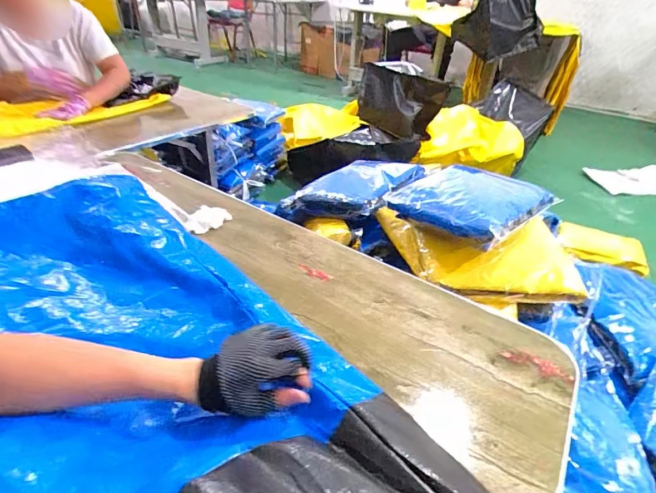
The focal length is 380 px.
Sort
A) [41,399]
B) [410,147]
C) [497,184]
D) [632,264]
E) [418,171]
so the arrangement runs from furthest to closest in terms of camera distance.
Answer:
[410,147]
[632,264]
[418,171]
[497,184]
[41,399]

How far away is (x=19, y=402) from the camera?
37.0cm

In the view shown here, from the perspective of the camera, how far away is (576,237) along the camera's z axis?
5.233 ft

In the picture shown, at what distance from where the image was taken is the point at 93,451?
375 millimetres

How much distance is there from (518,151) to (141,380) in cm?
221.2

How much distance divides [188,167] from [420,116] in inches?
55.71

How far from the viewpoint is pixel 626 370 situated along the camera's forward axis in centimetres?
89.0

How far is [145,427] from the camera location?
433 mm

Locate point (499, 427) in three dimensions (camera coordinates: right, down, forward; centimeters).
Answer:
(21.0, 22.0, 46.6)

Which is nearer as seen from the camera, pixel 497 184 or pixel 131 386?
pixel 131 386

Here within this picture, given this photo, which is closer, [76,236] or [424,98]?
[76,236]

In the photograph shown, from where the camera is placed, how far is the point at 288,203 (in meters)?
1.103

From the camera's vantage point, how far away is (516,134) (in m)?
2.077

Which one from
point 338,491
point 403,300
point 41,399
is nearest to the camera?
point 338,491

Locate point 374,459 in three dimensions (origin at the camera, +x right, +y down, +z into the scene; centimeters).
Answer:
(4.5, 20.5, 36.7)

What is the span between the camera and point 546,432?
18.25 inches

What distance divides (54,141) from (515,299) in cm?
131.6

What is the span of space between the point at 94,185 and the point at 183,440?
543 mm

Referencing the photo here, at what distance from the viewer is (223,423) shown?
0.428 m

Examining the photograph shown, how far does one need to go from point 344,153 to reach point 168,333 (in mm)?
1489

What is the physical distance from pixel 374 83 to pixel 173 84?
1.190 meters

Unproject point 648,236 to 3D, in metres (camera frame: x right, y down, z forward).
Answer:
(1.556, -0.051, 1.836)

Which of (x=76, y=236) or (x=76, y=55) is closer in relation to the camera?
(x=76, y=236)
